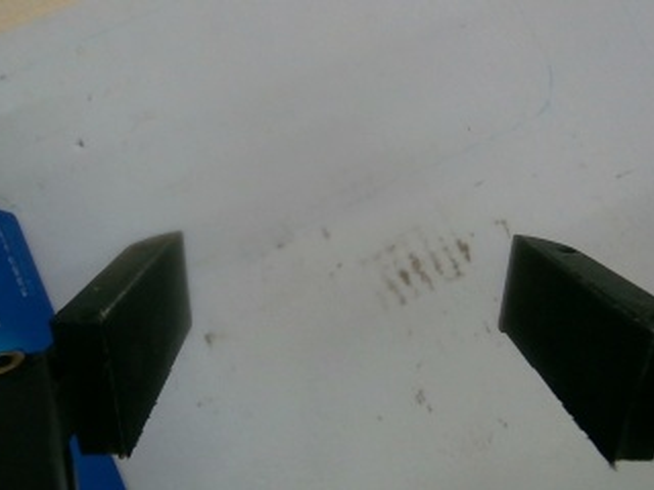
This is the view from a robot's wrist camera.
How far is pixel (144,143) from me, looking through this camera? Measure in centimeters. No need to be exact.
about 29 centimeters
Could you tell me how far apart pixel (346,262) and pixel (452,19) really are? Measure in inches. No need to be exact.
about 7 inches
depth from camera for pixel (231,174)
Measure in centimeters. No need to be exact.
about 29 centimeters
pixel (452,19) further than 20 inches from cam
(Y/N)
N
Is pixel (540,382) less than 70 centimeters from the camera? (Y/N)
Y
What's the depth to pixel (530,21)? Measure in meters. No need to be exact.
about 0.33 meters
